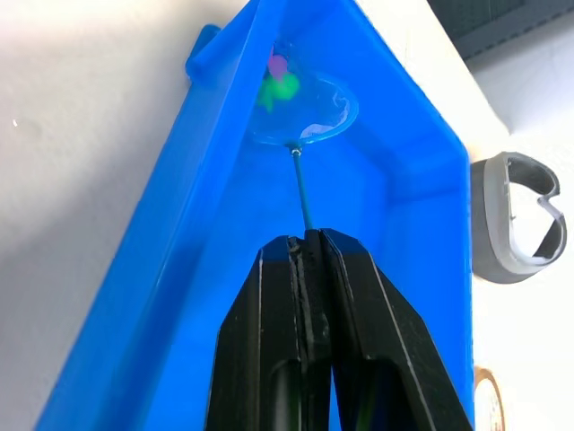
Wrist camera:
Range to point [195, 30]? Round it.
Roughly 8 in.

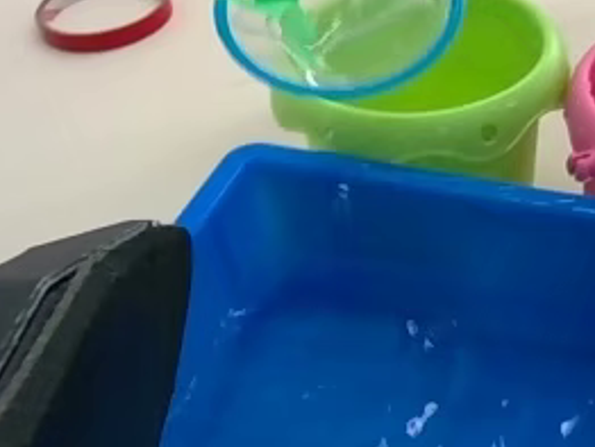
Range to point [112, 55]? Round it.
Roughly 21 in.

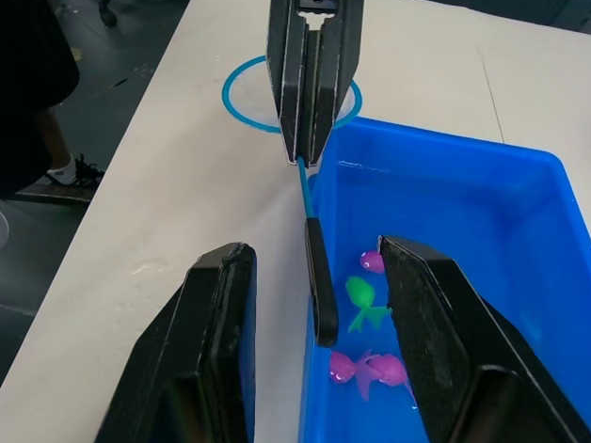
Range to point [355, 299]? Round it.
Roughly 10 in.

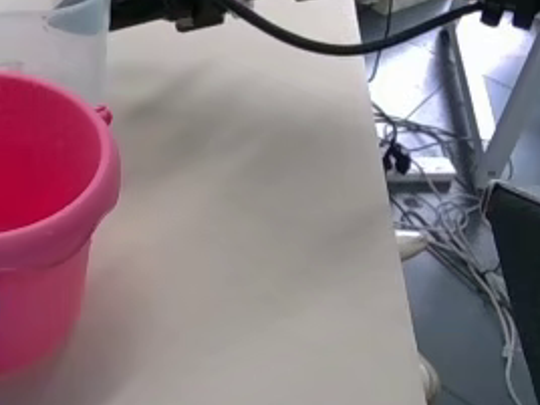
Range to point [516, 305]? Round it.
Roughly 4 in.

